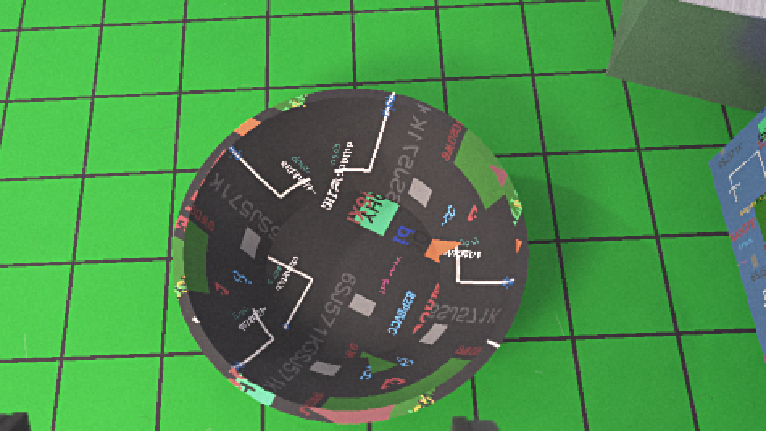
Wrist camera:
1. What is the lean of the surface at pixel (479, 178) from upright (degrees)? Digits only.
28
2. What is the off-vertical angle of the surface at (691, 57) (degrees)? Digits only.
0
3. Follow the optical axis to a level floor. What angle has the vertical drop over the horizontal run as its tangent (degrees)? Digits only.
67
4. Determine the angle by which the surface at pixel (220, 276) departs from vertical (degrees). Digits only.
35
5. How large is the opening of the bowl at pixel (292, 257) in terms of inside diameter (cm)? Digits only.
12.3
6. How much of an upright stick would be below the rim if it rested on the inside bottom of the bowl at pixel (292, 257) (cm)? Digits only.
3.6
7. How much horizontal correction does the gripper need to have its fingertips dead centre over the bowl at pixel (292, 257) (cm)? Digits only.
7.8
